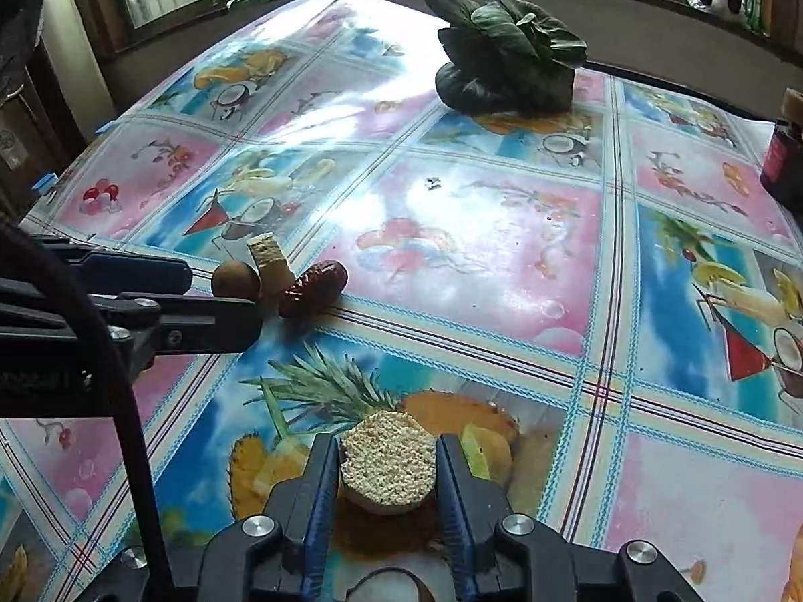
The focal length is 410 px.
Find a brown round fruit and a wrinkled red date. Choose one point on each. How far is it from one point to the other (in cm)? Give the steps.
Brown round fruit: pixel (232, 281), depth: about 17.1 cm
Wrinkled red date: pixel (321, 283), depth: about 16.7 cm
Offset in the image plane: about 4.0 cm
Depth offset = 17.1 - 16.7 = 0.4 cm
Straight-line distance = sqrt(offset in the image plane^2 + depth offset^2) = sqrt(4.0^2 + 0.4^2) = 4.0 cm
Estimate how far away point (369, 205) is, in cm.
22.0
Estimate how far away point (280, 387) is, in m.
0.157
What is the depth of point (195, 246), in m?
0.225
